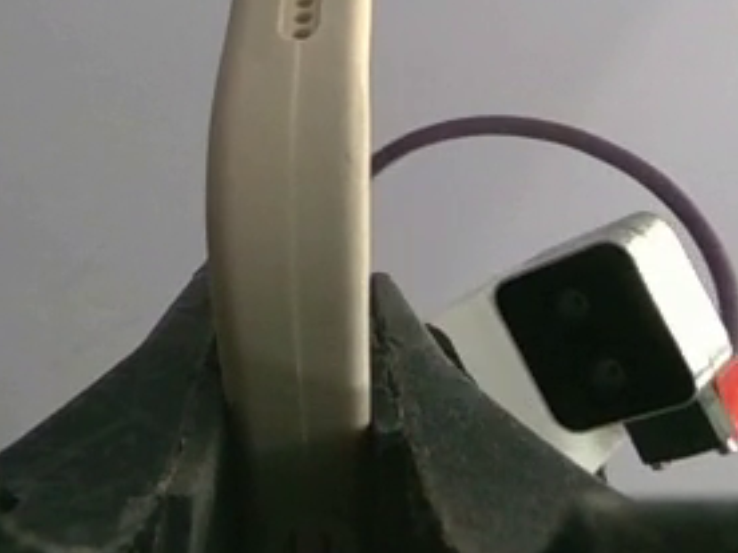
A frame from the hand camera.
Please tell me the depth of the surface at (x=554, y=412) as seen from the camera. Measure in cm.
28.7 cm
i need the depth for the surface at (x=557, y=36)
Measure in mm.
726 mm
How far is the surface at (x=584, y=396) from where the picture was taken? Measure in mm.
282 mm
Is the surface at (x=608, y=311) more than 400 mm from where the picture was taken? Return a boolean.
false
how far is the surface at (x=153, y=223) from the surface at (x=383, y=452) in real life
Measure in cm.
64.9 cm
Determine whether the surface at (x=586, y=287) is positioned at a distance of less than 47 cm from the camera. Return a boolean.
true
